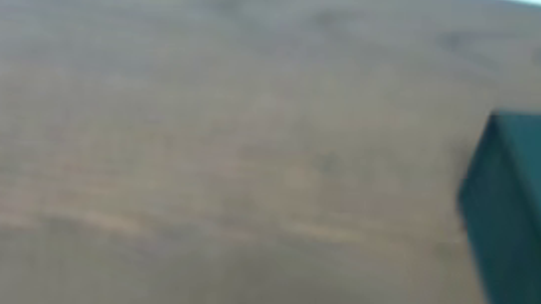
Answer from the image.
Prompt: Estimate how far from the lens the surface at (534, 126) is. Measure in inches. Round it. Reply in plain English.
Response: It's roughly 14 inches from the lens.

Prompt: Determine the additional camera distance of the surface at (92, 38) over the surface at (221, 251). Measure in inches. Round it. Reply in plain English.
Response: 5 inches behind.

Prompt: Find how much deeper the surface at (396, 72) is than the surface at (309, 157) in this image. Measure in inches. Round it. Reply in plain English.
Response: The surface at (396, 72) sits 3 inches further back.

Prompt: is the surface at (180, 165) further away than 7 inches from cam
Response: Yep.

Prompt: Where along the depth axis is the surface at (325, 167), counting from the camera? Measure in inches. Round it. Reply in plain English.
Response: 17 inches, roughly.

